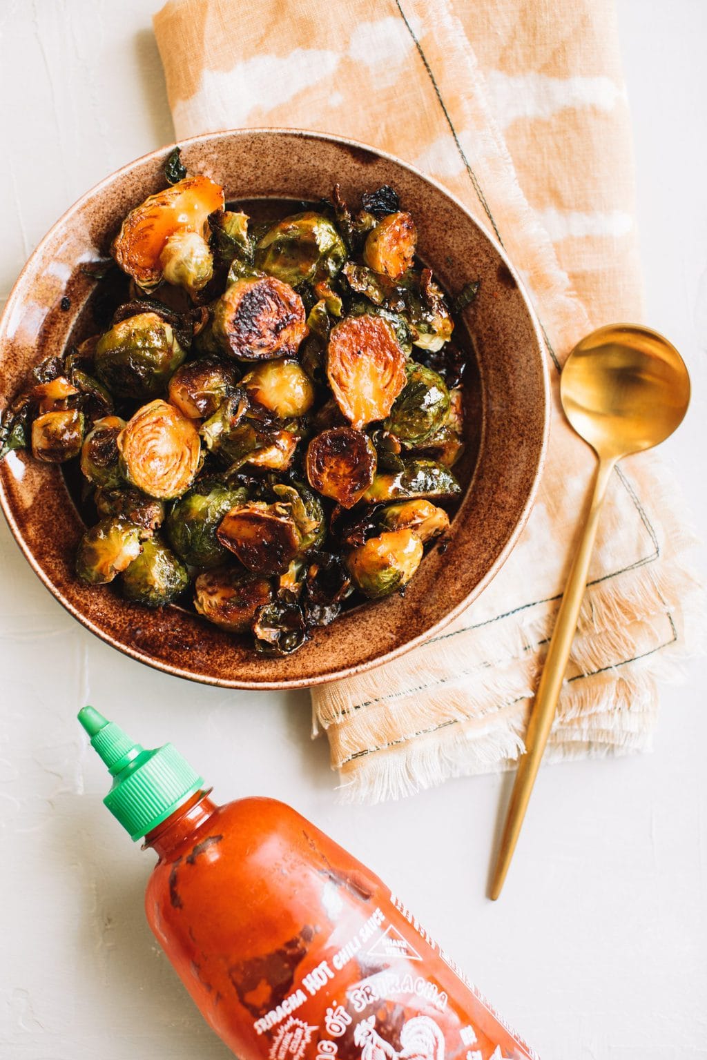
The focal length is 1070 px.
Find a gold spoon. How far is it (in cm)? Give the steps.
Position in the image: (614, 426)
Edge pixels: (495, 897), (639, 328)
Apparent span = √((639 − 495)² + (897 − 328)²) = 587 px
Actual span ≈ 22.1 cm
Depth = focal length × actual span ÷ apparent span = 1070 × 22.1 ÷ 587 = 40.3 cm
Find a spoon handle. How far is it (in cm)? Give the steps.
Position in the image: (551, 680)
Edge pixels: (494, 897), (612, 458)
Apparent span = √((612 − 494)² + (897 − 458)²) = 455 px
Actual span ≈ 17.0 cm
Depth = focal length × actual span ÷ apparent span = 1070 × 17.0 ÷ 455 = 40.0 cm
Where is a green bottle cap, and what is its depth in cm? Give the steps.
Position in the image: (140, 776)
Edge pixels: (81, 709), (170, 812)
Apparent span = √((170 − 81)² + (812 − 709)²) = 136 px
Actual span ≈ 4.3 cm
Depth = focal length × actual span ÷ apparent span = 1070 × 4.3 ÷ 136 = 33.8 cm
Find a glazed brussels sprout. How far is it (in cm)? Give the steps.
Position in the image: (164, 226)
Edge pixels: (125, 271), (209, 179)
Apparent span = √((209 − 125)² + (271 − 179)²) = 125 px
Actual span ≈ 4.1 cm
Depth = focal length × actual span ÷ apparent span = 1070 × 4.1 ÷ 125 = 35.1 cm
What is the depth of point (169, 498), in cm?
34.6
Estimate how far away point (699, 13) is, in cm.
42.8
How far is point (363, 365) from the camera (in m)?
0.341
